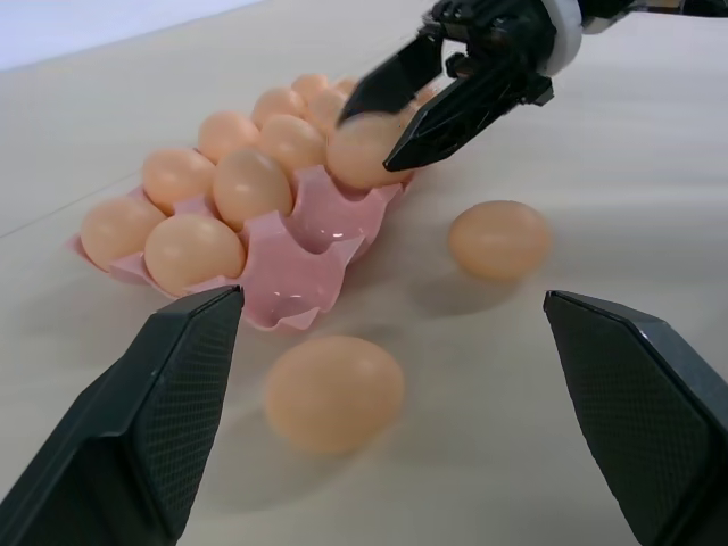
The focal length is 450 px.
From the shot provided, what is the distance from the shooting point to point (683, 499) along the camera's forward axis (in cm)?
6.1

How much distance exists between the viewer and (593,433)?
0.082m

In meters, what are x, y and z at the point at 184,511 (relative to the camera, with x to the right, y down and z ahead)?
(-0.028, 0.038, 0.071)

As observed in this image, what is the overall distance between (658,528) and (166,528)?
72 mm

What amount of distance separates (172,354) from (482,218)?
0.549 ft

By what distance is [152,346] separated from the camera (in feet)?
0.223

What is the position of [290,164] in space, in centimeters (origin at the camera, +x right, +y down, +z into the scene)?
(-3.7, -5.6, 22.6)

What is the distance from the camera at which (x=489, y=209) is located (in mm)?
209

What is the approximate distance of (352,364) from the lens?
14.7cm

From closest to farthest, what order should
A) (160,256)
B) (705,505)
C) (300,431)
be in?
(705,505), (300,431), (160,256)

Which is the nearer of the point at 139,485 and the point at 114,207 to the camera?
the point at 139,485

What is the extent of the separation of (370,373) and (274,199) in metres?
0.107

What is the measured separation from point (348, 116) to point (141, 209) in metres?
0.118

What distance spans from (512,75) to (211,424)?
193mm

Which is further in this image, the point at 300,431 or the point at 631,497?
the point at 300,431

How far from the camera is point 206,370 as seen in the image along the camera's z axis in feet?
0.257

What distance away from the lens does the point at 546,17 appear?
204 millimetres

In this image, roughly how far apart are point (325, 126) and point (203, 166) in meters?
0.072

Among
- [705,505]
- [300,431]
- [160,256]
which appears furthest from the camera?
[160,256]

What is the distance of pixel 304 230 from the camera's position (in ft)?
0.713

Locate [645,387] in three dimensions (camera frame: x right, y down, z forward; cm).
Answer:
(4.3, 1.7, 6.8)

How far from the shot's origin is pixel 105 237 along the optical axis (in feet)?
0.718

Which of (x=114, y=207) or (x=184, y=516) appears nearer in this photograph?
(x=184, y=516)
